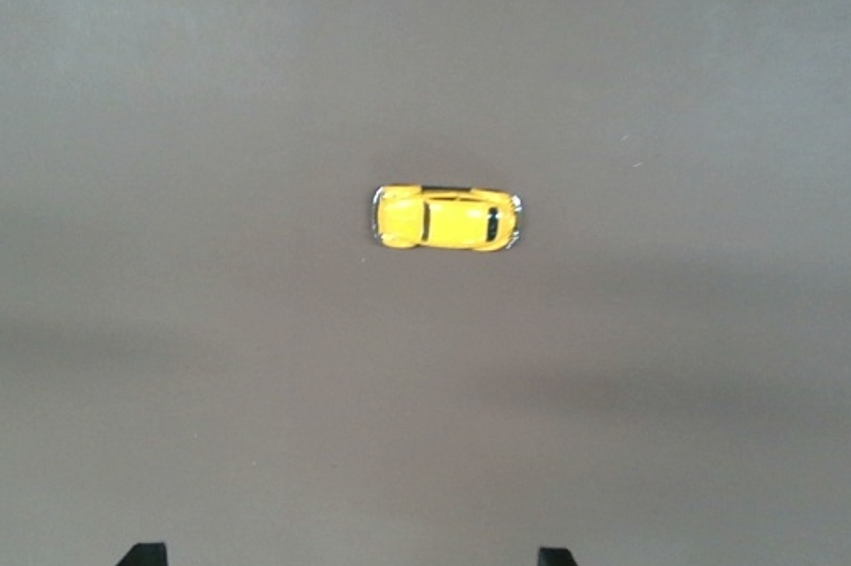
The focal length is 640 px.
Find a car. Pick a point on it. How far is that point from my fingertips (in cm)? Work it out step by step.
Where the fingertips would meet: pixel (358, 561), depth ≈ 16.4 cm
Car: pixel (445, 220), depth ≈ 46.4 cm
Ahead = object depth − fingertip depth = 46.4 − 16.4 = 30.0 cm
Right of the fingertips ≈ 4.4 cm
Down from the fingertips ≈ -14.1 cm
Distance = √(ahead² + right² + down²) = √(30.0² + 4.4² + (-14.1)²) = 33.4 cm
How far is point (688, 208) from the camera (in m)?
0.490
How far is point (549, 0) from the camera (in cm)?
44.8
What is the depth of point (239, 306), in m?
0.528
